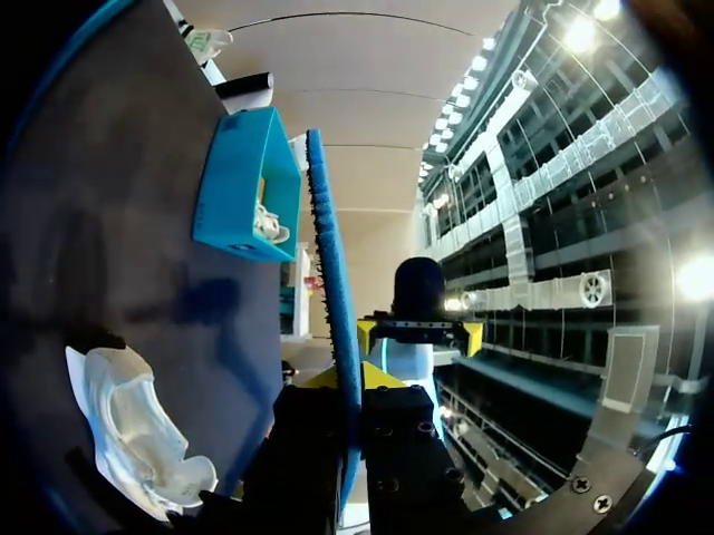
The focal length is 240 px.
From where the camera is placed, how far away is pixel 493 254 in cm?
541.6

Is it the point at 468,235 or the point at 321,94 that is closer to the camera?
the point at 321,94

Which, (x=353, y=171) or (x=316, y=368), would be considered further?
(x=353, y=171)

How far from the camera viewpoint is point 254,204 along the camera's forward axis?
377 millimetres

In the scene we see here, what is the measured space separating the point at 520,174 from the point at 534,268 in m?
2.207

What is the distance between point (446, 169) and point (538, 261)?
4.334 m

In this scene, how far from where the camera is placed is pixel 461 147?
5817 mm

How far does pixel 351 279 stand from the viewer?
2.541 m

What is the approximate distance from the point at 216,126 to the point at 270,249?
0.326m

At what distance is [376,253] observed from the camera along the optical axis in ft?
8.723

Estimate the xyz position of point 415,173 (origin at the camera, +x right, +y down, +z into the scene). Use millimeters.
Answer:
(690, -1133, 2461)

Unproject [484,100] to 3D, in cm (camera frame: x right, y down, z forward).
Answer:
(319.9, -424.3, 399.4)

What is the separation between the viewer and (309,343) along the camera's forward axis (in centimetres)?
223.7

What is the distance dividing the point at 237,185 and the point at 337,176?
2321 millimetres

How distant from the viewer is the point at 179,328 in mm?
328

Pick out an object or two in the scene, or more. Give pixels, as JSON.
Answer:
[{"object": "insole", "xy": [329, 258]}]

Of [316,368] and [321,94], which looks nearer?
[321,94]

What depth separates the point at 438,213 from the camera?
7.541 metres
